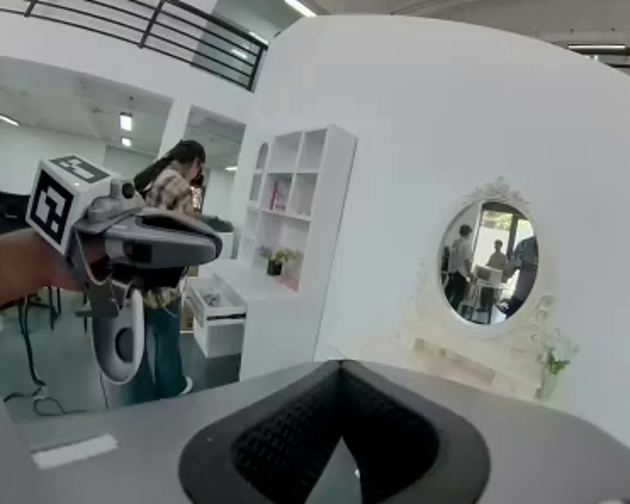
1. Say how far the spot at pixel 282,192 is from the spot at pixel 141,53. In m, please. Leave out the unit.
2.78
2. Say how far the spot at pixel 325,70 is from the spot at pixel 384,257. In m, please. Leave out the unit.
1.93
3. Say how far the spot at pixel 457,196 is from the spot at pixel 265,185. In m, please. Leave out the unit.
1.61
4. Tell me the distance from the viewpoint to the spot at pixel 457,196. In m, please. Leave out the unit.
1.19
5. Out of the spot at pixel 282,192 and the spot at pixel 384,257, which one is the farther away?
spot at pixel 282,192
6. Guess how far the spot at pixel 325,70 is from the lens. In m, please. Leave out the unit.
2.16
